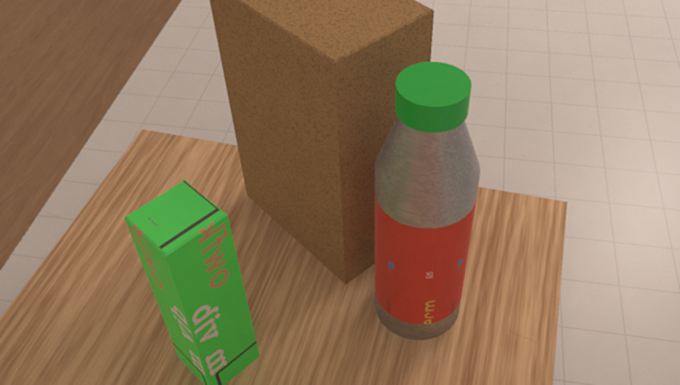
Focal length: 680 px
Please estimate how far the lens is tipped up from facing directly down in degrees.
45
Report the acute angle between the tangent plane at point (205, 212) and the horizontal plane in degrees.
0
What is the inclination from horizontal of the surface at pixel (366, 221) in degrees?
90
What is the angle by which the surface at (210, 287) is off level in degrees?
90
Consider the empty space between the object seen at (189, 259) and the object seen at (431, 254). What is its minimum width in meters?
0.067
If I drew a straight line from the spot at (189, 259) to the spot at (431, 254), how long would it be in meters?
0.108
